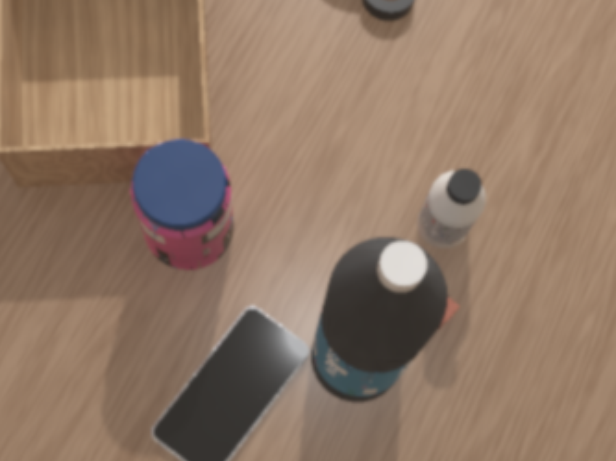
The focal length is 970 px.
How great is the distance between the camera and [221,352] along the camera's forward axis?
2.992 feet

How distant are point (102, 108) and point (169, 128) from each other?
0.232 ft

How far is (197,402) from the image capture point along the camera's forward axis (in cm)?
89.6

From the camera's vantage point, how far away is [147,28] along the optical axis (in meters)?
1.022

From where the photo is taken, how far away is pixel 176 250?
880 millimetres

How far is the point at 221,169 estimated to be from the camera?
0.844 m

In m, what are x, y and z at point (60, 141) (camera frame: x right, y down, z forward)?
(-0.247, -0.088, 0.977)

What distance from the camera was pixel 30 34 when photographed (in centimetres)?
101.3

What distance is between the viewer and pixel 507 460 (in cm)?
90.1

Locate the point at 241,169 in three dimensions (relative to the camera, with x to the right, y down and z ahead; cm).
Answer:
(-6.7, -6.1, 98.1)

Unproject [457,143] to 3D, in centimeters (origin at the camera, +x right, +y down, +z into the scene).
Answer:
(15.2, -8.8, 100.1)

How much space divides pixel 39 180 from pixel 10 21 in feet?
0.516

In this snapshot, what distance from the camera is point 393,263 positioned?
0.631 metres

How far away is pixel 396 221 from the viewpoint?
97.1cm

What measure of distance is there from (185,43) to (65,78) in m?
0.128
